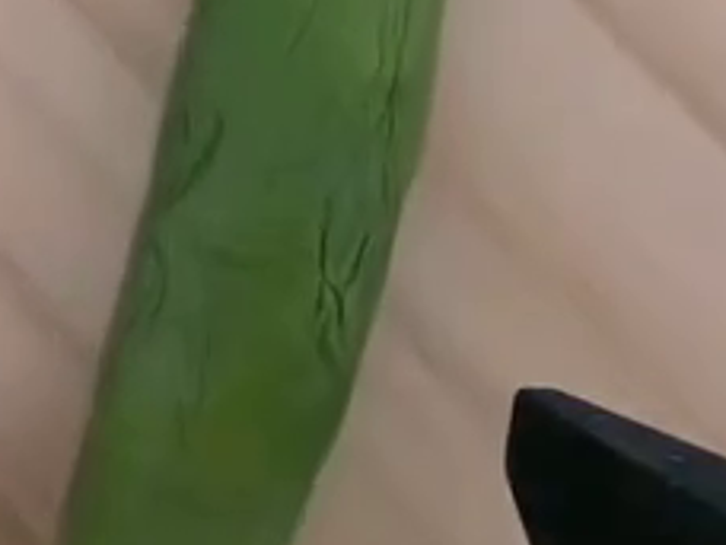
the surface at (x=7, y=431) or the surface at (x=628, y=517) nearer camera:
the surface at (x=628, y=517)
distance the surface at (x=628, y=517) to the loose cucumber at pixel (x=281, y=176):
6.2 centimeters
the loose cucumber at pixel (x=281, y=176) z-depth:
13.7 centimeters
the surface at (x=450, y=533) distance to camera:
16.3 centimeters
